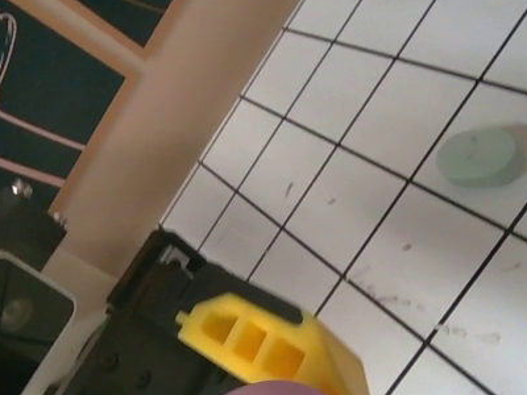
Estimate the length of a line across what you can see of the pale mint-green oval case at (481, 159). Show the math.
True size: about 4.6 cm
Endpoints: (475, 128), (487, 187)
Size in pixels = sqrt((487 - 475)^2 + (187 - 128)^2) = 60 px
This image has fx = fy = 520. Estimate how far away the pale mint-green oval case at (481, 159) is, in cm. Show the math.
Depth = focal length * true size / size in pixels = 520 * 4.6 / 60 = 39.9 cm
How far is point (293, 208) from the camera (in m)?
0.534
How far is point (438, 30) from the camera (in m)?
0.482
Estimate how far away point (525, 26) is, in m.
0.419
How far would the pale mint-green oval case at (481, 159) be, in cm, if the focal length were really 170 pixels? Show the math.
Depth = focal length * true size / size in pixels = 170 * 4.6 / 60 = 13.0 cm
